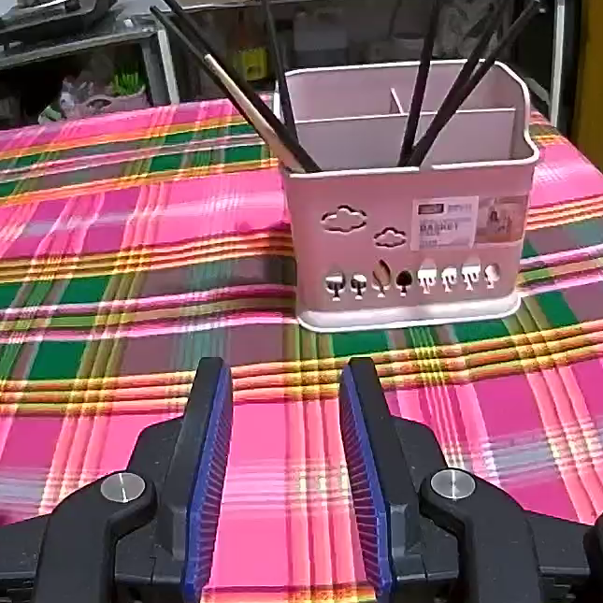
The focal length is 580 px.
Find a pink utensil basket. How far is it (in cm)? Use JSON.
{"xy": [390, 244], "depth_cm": 33.1}
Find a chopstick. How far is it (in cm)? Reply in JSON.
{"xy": [416, 105], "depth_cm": 29.2}
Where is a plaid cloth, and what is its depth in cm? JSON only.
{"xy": [105, 252], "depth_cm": 46.8}
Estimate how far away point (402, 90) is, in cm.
37.3
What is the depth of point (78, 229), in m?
0.496
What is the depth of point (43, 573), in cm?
6.0
